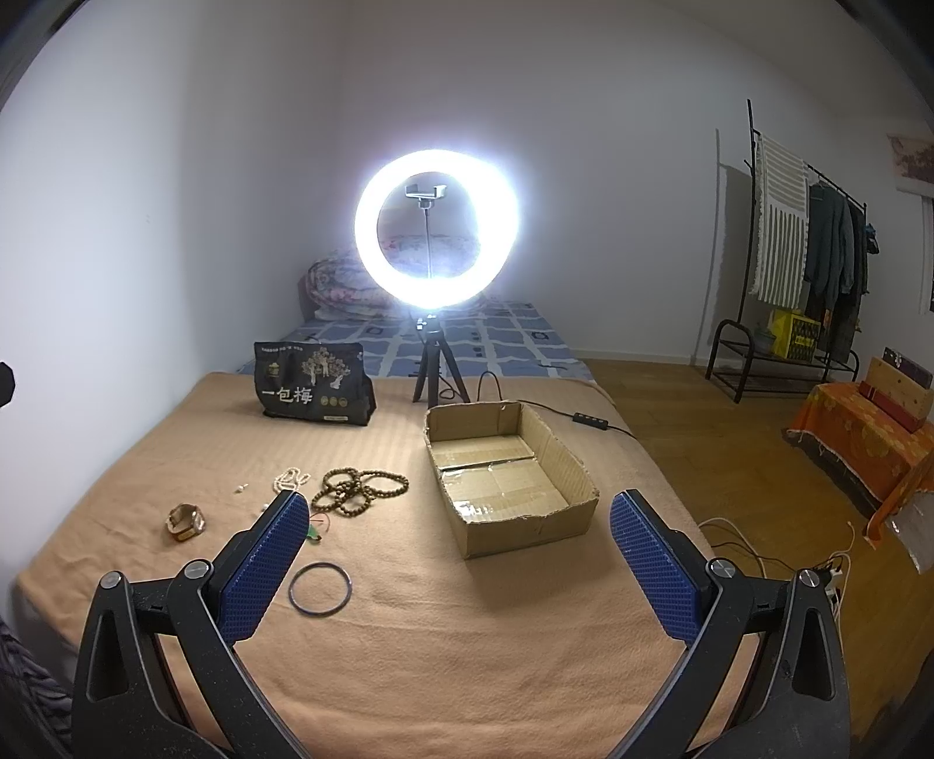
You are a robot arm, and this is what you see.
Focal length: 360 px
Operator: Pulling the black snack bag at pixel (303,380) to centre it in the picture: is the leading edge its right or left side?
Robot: Right
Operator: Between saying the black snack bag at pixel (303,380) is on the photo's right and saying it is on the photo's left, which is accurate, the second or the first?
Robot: The second
